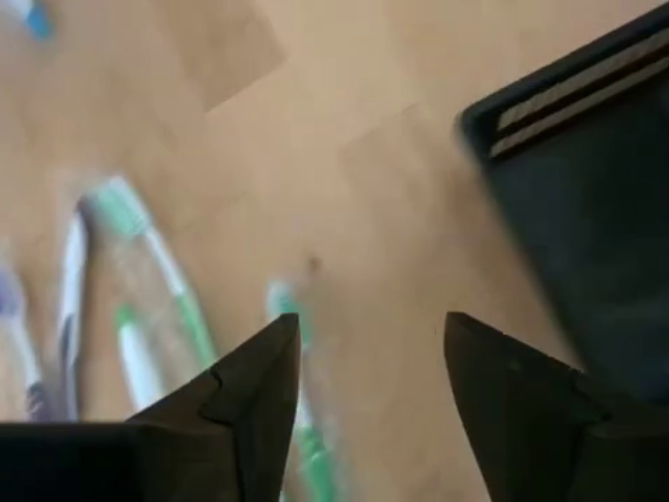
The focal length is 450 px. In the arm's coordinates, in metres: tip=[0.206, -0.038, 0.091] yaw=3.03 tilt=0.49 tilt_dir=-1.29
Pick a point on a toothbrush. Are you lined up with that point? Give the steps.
Toothbrush: at (4, 301)
Spot straight below the gripper: (392, 313)
Offset right in the image ≈ -0.194 m
Offset up in the image ≈ 0.003 m
Image right, in the arm's axes = (cos(yaw), sin(yaw)) = (cos(3.03), sin(3.03)) = (-0.994, 0.111)
Image up, in the arm's axes = (-sin(yaw), cos(yaw)) = (-0.111, -0.994)
Move = offset right × image right + offset up × image up = -0.194 × (-0.994, 0.111) + 0.003 × (-0.111, -0.994) = (0.193, -0.025) m
New position = tip + move = (0.206, -0.038) + (0.193, -0.025) = (0.399, -0.063) m
Distance to move = √(0.193² + (-0.025)²) = 0.195 m
Lined up (within 0.02 m)? 0.195 ≥ 0.02, so no
